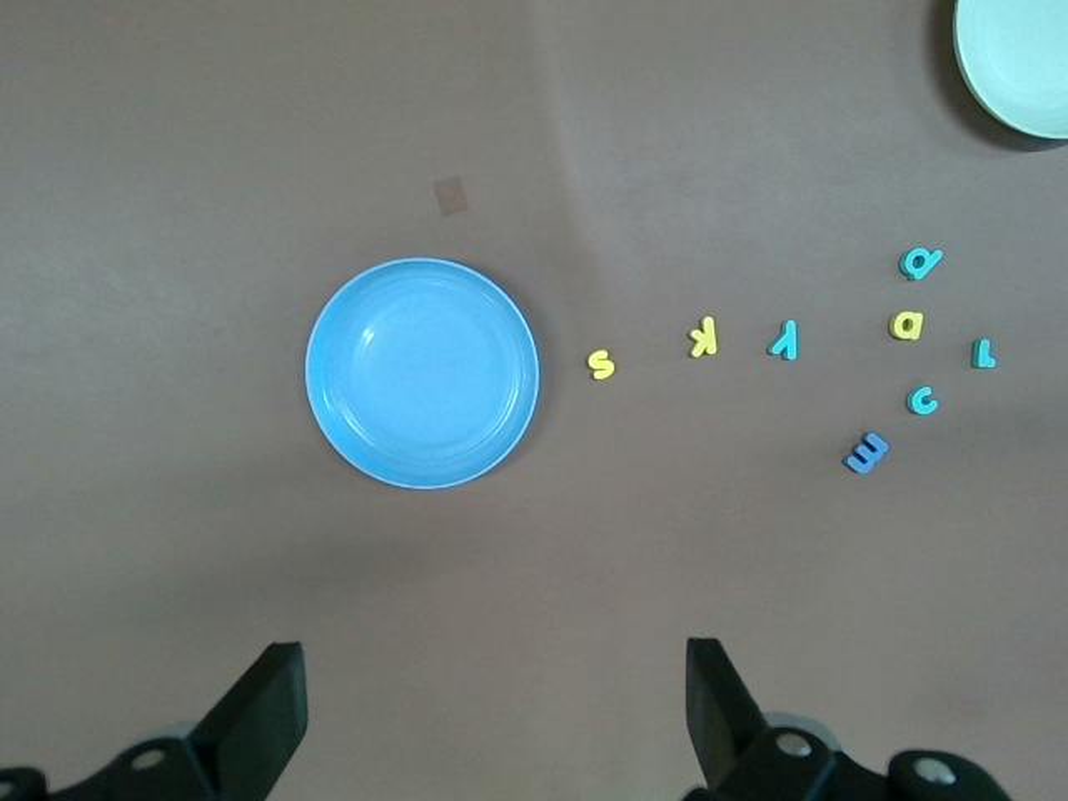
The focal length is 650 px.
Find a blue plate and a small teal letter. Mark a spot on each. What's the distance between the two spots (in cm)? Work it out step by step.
Blue plate: at (421, 372), depth ≈ 57.0 cm
Small teal letter: at (983, 351), depth ≈ 58.2 cm
Gap in the image plane ≈ 50.8 cm
Depth gap = 58.2 - 57.0 = 1.2 cm
Total distance = sqrt(gap in the image plane^2 + depth gap^2) = sqrt(50.8^2 + 1.2^2) = 50.8 cm
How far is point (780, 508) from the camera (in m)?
0.603
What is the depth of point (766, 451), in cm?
59.5
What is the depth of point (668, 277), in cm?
56.8
